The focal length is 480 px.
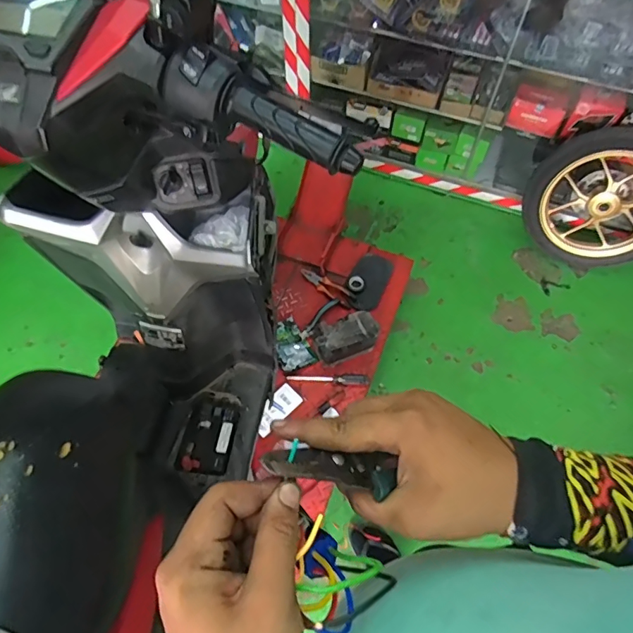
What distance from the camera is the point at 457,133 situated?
1736 mm

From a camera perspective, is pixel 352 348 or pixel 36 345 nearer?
pixel 352 348

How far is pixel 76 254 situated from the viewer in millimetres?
787

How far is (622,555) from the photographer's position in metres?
0.290

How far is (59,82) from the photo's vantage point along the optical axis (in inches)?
17.10

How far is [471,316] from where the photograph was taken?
1.614 meters

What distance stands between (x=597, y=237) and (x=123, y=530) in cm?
177.4

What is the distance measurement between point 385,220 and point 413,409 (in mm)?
1673

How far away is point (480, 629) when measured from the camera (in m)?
0.239

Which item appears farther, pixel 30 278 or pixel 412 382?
pixel 30 278

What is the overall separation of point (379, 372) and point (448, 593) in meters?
1.291

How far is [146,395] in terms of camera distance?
99.3cm

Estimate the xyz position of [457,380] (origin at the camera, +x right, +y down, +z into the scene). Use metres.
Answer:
(0.457, 0.207, 1.558)

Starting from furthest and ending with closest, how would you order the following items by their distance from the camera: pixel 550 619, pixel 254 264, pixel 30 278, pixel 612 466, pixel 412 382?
pixel 30 278 > pixel 412 382 > pixel 254 264 > pixel 612 466 > pixel 550 619

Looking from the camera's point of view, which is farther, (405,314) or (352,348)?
(405,314)

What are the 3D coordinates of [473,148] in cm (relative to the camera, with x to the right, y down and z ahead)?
(57.3, -61.4, 175.2)

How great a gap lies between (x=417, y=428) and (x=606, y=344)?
1608 mm

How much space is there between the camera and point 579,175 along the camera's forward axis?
161.8 centimetres

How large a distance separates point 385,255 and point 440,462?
1330 mm

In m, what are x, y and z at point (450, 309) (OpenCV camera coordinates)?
(0.456, -0.023, 1.626)

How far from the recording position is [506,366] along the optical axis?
5.147 feet

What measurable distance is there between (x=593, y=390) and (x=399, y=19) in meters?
1.350

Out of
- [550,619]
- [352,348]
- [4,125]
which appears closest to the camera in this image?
[550,619]
